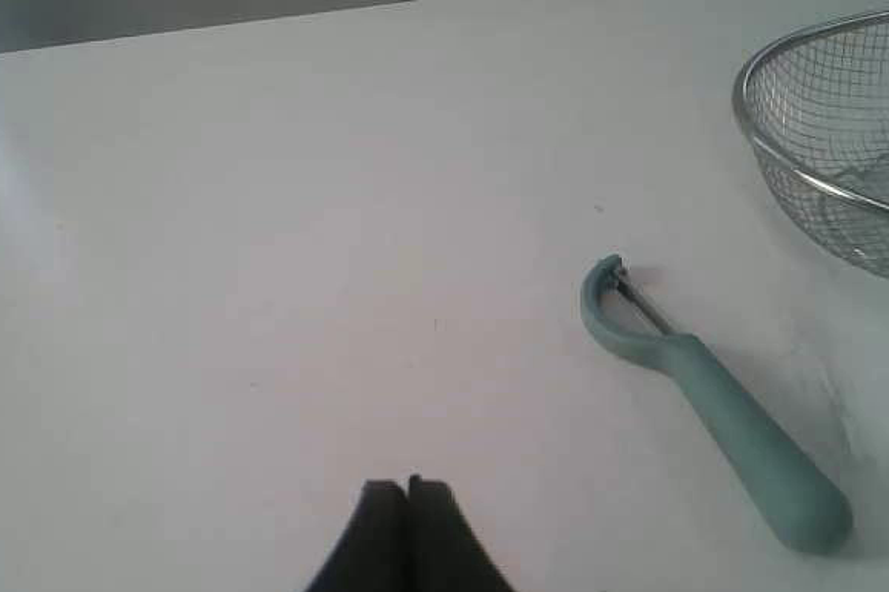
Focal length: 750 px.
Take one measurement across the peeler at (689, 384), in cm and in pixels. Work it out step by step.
Real span ≈ 15.5 cm
Edge pixels: (589, 274), (837, 545)
Apparent span = √((837 - 589)² + (545 - 274)²) = 367 px
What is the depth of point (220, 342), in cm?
35.2
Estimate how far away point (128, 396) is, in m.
0.331
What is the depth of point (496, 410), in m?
0.305
